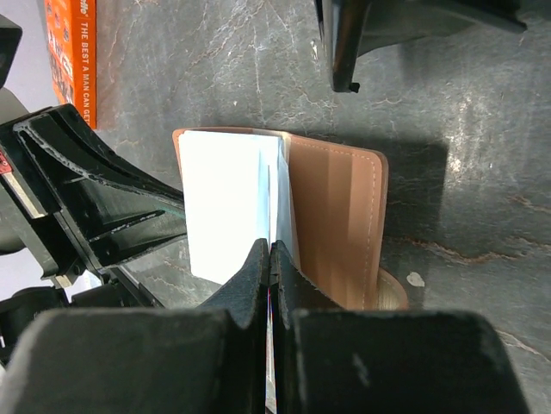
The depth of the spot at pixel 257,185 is 17.3 centimetres.
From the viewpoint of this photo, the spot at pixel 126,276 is 46.3 centimetres away.
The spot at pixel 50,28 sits 39.0 centimetres from the camera.
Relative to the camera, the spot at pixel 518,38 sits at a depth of 9.5 centimetres.
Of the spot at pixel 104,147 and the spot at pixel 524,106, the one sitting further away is the spot at pixel 104,147.
